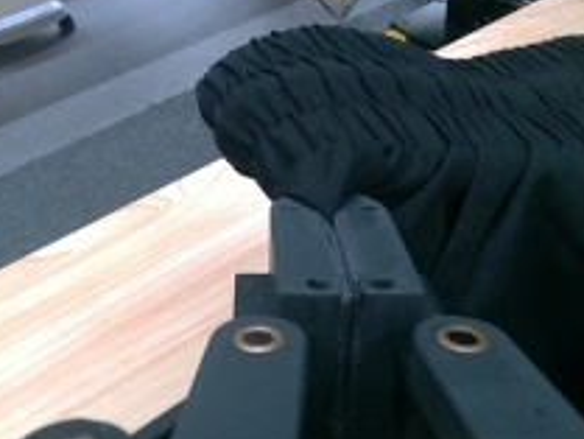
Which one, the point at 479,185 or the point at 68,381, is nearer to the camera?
the point at 479,185

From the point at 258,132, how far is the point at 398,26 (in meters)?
1.639

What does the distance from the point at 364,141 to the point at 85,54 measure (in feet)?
5.942

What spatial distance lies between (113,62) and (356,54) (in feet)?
5.580

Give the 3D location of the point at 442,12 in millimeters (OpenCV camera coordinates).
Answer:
(414, -571, 1681)

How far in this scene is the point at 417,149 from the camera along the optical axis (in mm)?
149

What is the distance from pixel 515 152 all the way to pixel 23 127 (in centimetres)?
160.8

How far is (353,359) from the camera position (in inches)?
3.32

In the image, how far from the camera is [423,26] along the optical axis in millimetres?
1656

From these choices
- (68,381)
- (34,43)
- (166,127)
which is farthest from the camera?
(34,43)

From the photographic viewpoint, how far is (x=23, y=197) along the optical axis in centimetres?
137.7

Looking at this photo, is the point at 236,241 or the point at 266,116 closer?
the point at 266,116

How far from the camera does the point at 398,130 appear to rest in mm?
148

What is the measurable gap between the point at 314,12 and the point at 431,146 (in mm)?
1734

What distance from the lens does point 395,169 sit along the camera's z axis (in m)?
0.143

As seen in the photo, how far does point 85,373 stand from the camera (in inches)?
14.40

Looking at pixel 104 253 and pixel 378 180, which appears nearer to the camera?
pixel 378 180

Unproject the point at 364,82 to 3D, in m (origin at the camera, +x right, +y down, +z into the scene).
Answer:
(0.018, -0.034, 0.153)

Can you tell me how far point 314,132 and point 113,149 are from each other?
140.4 cm

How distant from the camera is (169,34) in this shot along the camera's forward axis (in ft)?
5.867

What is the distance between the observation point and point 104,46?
178.0 centimetres

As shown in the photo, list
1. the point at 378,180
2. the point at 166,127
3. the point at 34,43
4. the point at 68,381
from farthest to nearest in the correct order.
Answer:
1. the point at 34,43
2. the point at 166,127
3. the point at 68,381
4. the point at 378,180

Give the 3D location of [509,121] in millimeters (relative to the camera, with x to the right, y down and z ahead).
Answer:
(59, -27, 168)
